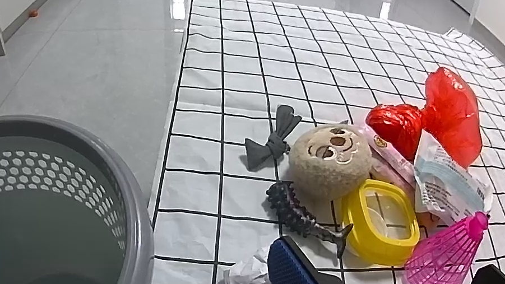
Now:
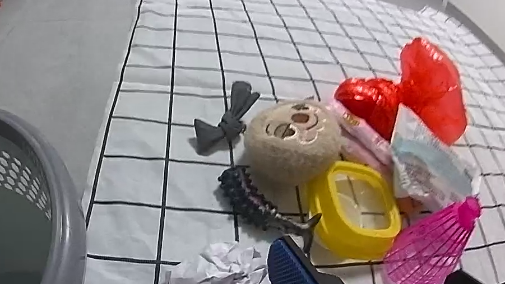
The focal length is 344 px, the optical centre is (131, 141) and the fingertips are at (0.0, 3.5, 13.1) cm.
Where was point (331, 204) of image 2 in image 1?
[361, 217]
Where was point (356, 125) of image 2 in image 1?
[384, 148]
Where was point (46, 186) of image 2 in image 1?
[115, 194]
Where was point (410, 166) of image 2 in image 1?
[430, 184]
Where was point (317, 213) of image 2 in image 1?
[349, 224]
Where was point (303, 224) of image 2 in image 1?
[337, 233]
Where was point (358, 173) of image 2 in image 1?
[385, 190]
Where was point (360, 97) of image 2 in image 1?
[388, 122]
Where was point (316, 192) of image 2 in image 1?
[349, 206]
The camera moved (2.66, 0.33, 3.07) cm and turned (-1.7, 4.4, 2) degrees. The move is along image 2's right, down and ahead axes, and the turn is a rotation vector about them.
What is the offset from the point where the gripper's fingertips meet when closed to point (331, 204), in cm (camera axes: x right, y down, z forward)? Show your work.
In image 1: (361, 217)
Lens distortion: too large to triangulate
Depth ≈ 17.9 cm
Right of the camera ≈ 12.0 cm
Down from the camera ≈ 3.8 cm
Offset = (right, down, depth) − fingertips = (12.0, 3.8, 17.9) − (0.0, 3.5, 13.1) = (12.0, 0.3, 4.8) cm
Between the fingers? no
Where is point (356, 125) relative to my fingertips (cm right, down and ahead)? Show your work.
In image 1: (384, 148)
Lens distortion: too large to triangulate
Depth ≈ 22.6 cm
Right of the camera ≈ 17.5 cm
Down from the camera ≈ -1.2 cm
Offset = (right, down, depth) − fingertips = (17.5, -1.2, 22.6) − (0.0, 3.5, 13.1) = (17.5, -4.7, 9.5) cm
Between the fingers? no
